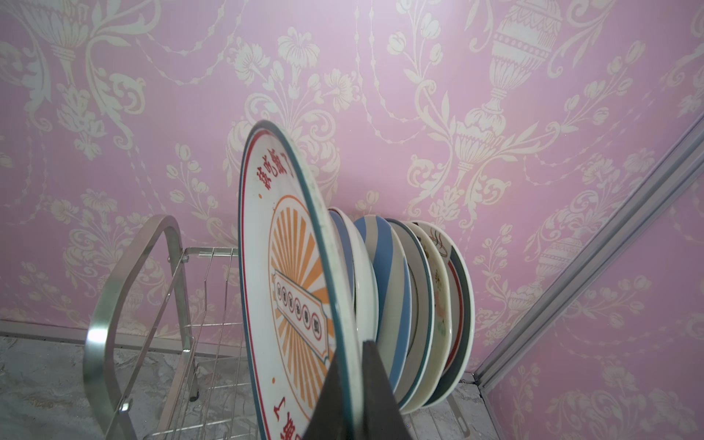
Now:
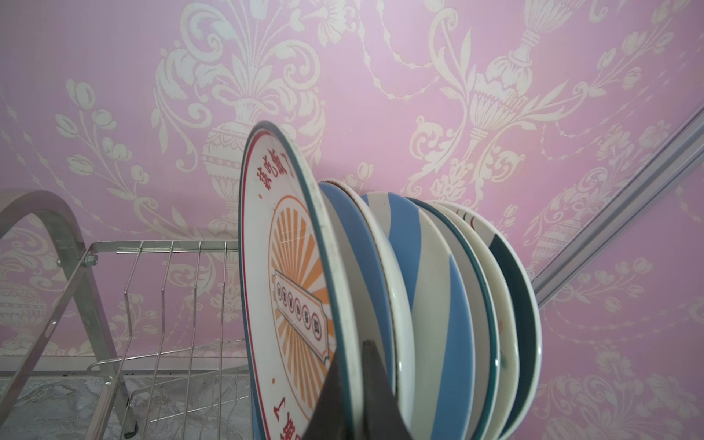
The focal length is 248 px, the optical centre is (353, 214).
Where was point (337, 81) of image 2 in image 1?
[348, 133]
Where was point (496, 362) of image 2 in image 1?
[432, 326]
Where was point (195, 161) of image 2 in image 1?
hidden
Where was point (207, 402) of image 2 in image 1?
[248, 383]
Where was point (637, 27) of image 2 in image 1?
[595, 77]
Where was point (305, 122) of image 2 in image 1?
[326, 162]
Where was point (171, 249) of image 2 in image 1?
[231, 254]
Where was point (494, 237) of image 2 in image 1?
[452, 252]
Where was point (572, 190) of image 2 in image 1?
[565, 211]
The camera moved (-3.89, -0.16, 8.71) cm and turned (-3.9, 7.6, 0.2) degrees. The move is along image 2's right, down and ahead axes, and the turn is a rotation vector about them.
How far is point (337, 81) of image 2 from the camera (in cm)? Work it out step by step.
Same point in image 1: (348, 133)
Lens distortion: small, but non-square pixels can throw off triangulation
Estimated depth ≈ 26.6 cm
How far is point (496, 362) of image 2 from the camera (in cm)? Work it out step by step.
Same point in image 1: (432, 326)
Lens distortion: small, but non-square pixels can throw off triangulation
Estimated depth ≈ 13.3 cm
